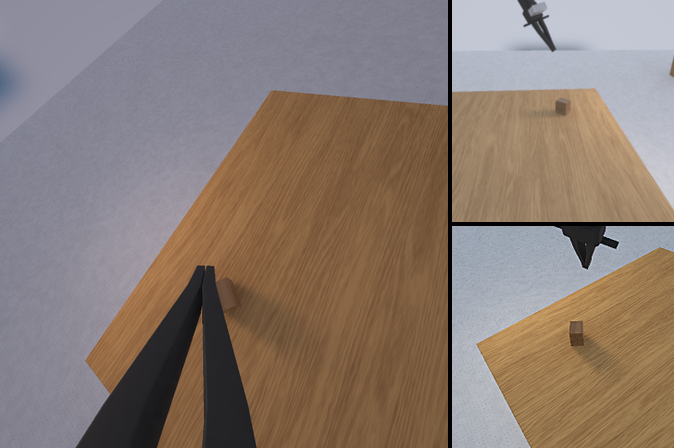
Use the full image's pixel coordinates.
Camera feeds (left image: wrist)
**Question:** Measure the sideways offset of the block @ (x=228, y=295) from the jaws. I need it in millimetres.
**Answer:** Right 23 millimetres.

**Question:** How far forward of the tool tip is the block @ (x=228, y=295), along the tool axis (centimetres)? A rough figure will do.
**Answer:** 17 centimetres.

